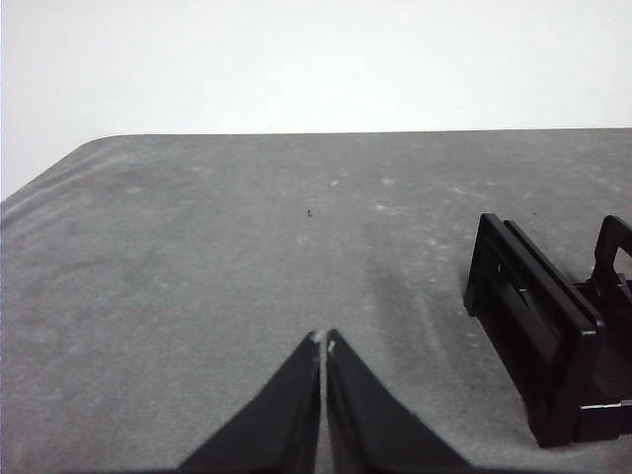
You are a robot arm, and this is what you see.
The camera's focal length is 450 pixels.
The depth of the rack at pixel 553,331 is 9.1in.
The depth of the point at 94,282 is 14.6in.
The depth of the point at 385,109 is 27.8in.
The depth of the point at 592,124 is 28.7in.
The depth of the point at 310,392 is 3.7in.
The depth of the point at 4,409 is 10.3in.
